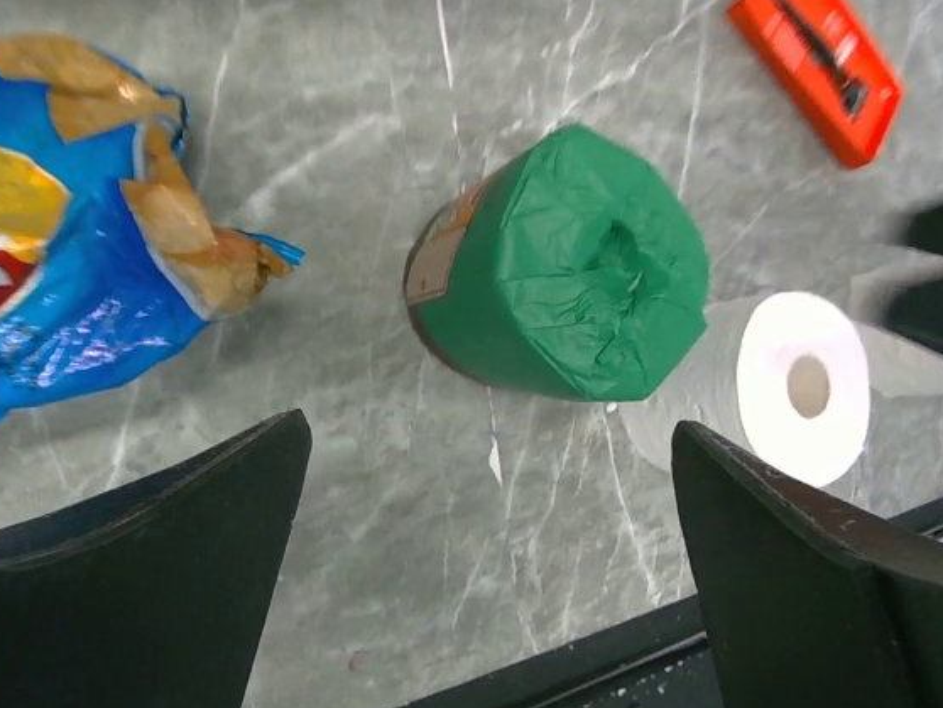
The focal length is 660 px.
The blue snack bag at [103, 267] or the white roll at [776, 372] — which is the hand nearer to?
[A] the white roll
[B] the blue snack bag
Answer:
B
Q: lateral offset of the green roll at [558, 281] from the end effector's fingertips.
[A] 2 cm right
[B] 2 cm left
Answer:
A
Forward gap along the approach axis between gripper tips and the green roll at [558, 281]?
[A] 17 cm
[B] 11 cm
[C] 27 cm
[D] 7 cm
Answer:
B
